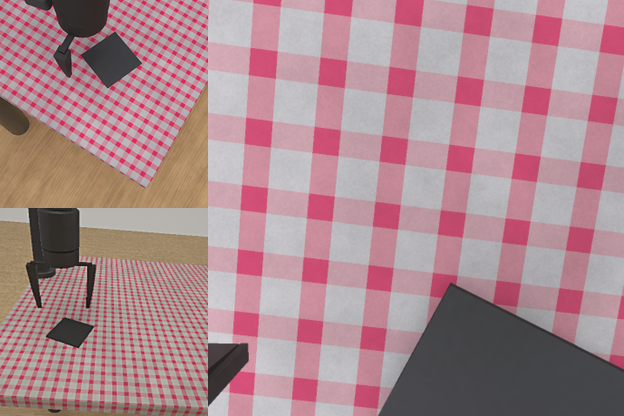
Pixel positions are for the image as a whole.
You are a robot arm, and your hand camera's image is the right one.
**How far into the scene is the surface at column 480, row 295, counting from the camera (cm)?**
16.2 cm

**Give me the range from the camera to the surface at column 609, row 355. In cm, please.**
16.2 cm

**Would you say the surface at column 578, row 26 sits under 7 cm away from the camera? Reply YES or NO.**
NO

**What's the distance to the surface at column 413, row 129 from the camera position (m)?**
0.155 m

